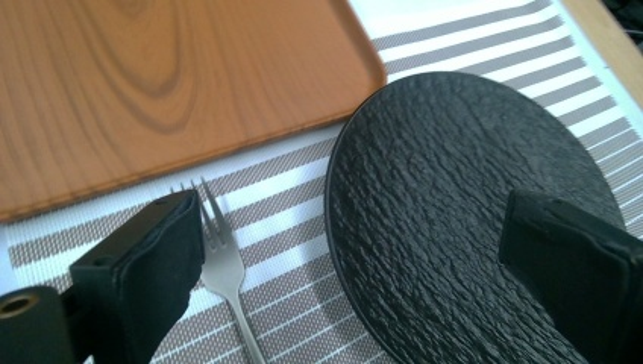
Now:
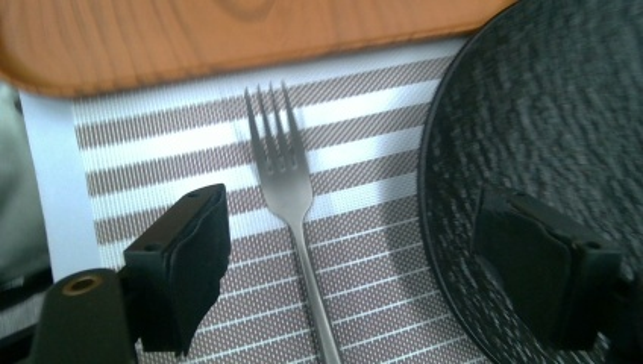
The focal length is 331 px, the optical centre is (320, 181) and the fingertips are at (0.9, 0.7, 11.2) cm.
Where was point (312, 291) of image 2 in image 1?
[256, 357]
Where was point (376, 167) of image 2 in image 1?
[296, 233]
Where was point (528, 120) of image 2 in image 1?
[408, 173]
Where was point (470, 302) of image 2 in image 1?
[394, 332]
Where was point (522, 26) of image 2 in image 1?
[384, 108]
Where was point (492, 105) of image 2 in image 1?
[376, 167]
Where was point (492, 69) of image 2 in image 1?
[370, 140]
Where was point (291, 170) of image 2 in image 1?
[222, 249]
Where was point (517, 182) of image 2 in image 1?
[412, 223]
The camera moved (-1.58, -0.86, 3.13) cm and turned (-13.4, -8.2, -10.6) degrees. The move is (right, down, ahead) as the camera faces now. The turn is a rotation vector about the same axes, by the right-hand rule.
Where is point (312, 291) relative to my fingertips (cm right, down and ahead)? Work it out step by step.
Same point in image 1: (256, 357)
Lens distortion: small
With the camera's turn undone = (256, 357) rotated by (13.4, 8.2, 10.6) degrees = (286, 256)
Disparity in y = 256 − 291 = -35 px
Pixels from centre = 256 − 181 = 75 px
Depth = (focal length × move down − pixels from centre × move ahead) ÷ disparity = (331 × (-0.86) − 75 × 3.13) ÷ (-35) = (-284.66 − 234.75) ÷ (-35) = -519.41 ÷ (-35) = 14.8 cm
Right of the camera = (x − centre x) × depth ÷ focal length = (312 − 320) × 14.8 ÷ 331 = -0.4 cm
Down from the camera = (y − centre y) × depth ÷ focal length = (291 − 181) × 14.8 ÷ 331 = 4.9 cm
From the fingertips = (right, down, depth) − fingertips = (-0.4, 4.9, 14.8) − (0.9, 0.7, 11.2) = (-1.3, 4.2, 3.6) cm
Would closing now pinch that exact spot? no
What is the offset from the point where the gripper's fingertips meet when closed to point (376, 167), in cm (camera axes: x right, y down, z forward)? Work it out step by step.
Same point in image 1: (296, 233)
Lens distortion: small
With the camera's turn undone = (296, 233) rotated by (13.4, 8.2, 10.6) degrees = (341, 155)
Disparity in x = 341 − 376 = -35 px
Pixels from centre = 341 − 320 = 21 px
Depth = (focal length × move right − pixels from centre × move ahead) ÷ disparity = (331 × (-1.58) − 21 × 3.13) ÷ (-35) = (-522.98 − 65.73) ÷ (-35) = -588.71 ÷ (-35) = 16.8 cm
Right of the camera = (x − centre x) × depth ÷ focal length = (376 − 320) × 16.8 ÷ 331 = 2.8 cm
Down from the camera = (y − centre y) × depth ÷ focal length = (167 − 181) × 16.8 ÷ 331 = -0.7 cm
From the fingertips = (right, down, depth) − fingertips = (2.8, -0.7, 16.8) − (0.9, 0.7, 11.2) = (1.9, -1.4, 5.6) cm
Would closing now pinch that exact spot? no
